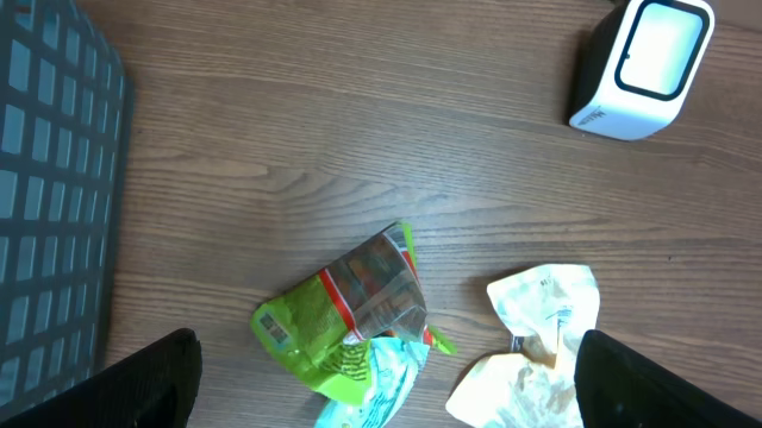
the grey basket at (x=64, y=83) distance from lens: 26.1 cm
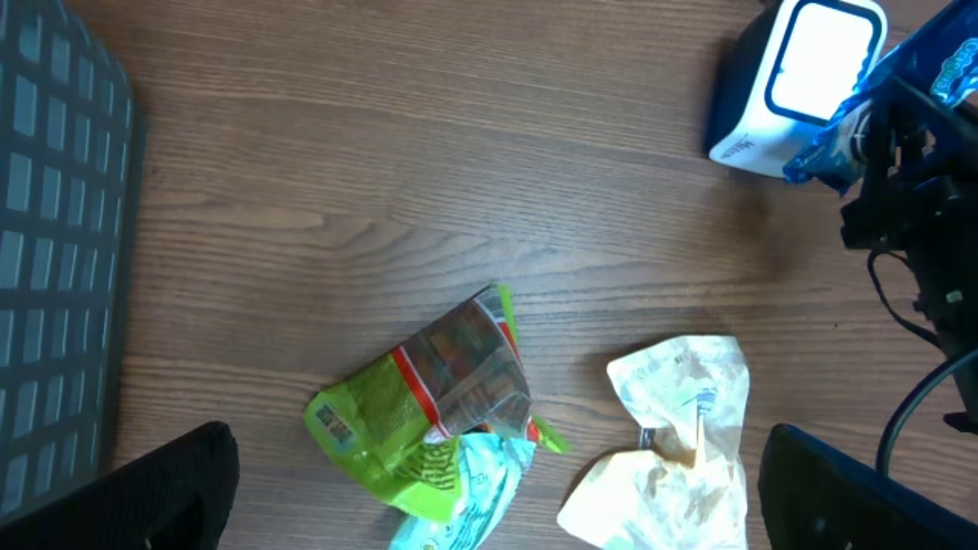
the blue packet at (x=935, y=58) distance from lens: 29.0 cm
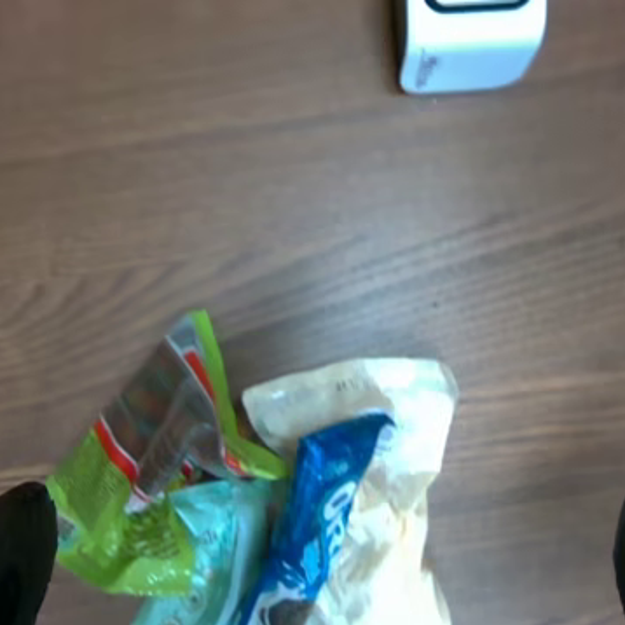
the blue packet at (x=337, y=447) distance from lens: 27.9 cm
